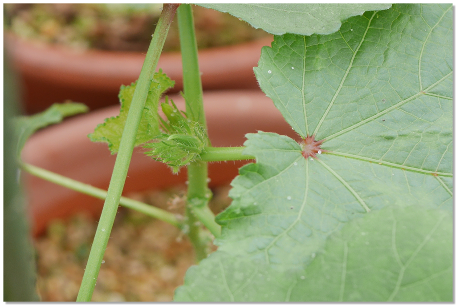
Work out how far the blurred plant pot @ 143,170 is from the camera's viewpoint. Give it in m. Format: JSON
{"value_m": 0.535}

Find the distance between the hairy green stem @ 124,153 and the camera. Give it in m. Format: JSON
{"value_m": 0.263}

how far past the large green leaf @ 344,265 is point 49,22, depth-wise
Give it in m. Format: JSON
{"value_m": 0.473}

